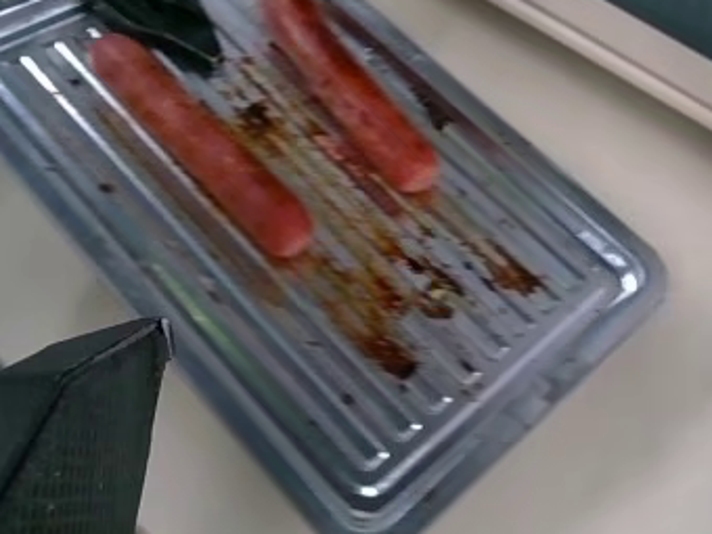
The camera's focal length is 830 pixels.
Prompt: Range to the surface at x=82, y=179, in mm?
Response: Approximately 270 mm.

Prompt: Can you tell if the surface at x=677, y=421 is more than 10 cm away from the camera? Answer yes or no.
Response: Yes.

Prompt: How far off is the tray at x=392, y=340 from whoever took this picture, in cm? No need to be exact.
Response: Approximately 25 cm.

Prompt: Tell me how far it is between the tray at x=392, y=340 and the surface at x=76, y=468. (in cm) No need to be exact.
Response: Approximately 18 cm.

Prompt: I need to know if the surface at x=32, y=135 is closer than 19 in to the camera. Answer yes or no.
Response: Yes.

